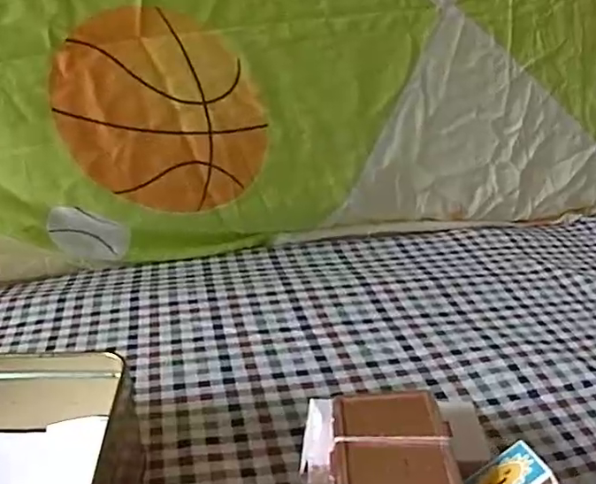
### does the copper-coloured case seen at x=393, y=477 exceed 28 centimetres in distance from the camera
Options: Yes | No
No

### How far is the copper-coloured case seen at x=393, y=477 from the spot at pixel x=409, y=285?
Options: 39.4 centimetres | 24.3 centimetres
24.3 centimetres

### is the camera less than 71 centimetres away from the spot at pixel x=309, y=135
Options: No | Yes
Yes

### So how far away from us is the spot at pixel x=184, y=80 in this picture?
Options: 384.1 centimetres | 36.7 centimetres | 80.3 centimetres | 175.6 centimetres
36.7 centimetres

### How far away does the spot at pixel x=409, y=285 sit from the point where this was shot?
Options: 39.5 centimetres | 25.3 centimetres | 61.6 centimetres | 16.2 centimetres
39.5 centimetres

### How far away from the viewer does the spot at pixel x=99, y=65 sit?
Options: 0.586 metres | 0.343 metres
0.343 metres

